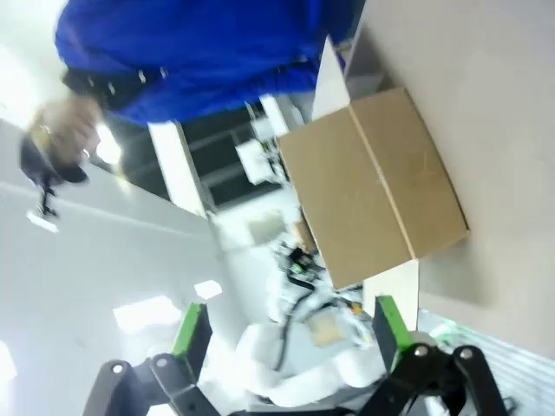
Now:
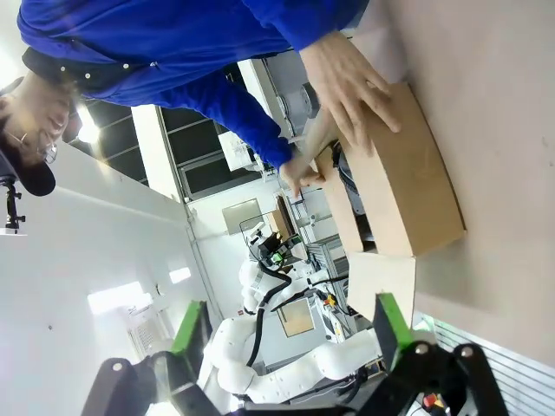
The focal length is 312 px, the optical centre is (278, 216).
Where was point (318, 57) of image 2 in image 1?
moved
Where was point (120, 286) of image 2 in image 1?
[148, 301]
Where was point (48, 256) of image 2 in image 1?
[74, 274]
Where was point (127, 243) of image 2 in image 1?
[152, 258]
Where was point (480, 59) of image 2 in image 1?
[465, 58]
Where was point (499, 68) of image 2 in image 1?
[483, 66]
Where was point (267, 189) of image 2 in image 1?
[290, 200]
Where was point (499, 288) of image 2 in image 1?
[505, 286]
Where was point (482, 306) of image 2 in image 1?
[490, 305]
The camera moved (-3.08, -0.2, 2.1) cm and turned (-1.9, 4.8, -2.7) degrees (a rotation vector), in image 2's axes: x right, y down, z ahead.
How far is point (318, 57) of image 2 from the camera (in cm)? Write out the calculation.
In image 1: it moved, so can't triangulate
Depth ≈ 37.5 cm
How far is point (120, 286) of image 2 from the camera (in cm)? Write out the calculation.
In image 1: (148, 301)
Lens distortion: too large to triangulate
Depth ≈ 274.5 cm
